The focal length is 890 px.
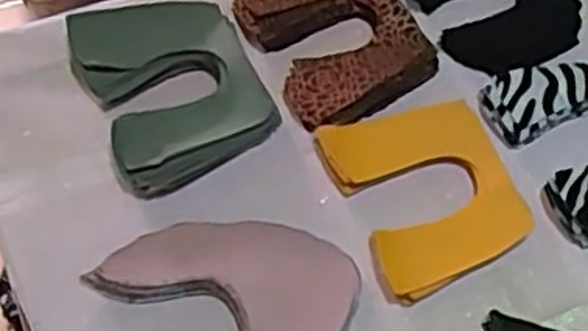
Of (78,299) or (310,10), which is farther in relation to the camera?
(310,10)

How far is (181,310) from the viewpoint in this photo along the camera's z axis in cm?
65.5

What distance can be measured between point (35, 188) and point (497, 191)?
1.190 ft

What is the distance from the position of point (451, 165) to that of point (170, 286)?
24.0cm

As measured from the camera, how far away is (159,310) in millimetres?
657

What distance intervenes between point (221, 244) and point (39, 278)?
14.0 centimetres

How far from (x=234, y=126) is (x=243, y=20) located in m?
0.120

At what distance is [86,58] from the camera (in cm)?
74.7

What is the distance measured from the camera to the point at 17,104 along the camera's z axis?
2.527 ft

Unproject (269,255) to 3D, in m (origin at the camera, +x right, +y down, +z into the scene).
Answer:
(-0.018, 0.066, 0.653)

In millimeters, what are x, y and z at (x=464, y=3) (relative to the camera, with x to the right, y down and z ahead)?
(159, -151, 825)

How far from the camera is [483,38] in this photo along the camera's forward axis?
0.797m

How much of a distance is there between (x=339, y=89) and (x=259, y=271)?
179mm

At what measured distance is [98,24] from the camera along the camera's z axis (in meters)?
0.750

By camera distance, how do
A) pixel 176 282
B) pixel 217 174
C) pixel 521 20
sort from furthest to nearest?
pixel 521 20, pixel 217 174, pixel 176 282

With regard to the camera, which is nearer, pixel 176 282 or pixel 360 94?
pixel 176 282

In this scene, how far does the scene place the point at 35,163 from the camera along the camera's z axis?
0.726 meters

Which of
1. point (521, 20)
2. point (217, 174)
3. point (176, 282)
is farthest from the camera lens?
point (521, 20)

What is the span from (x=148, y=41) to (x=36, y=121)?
0.377 ft

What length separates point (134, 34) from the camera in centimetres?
74.4

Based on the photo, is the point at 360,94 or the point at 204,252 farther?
the point at 360,94

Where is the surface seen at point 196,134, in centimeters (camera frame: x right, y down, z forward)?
(-7.5, -2.4, 69.8)

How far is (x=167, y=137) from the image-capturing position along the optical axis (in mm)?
700
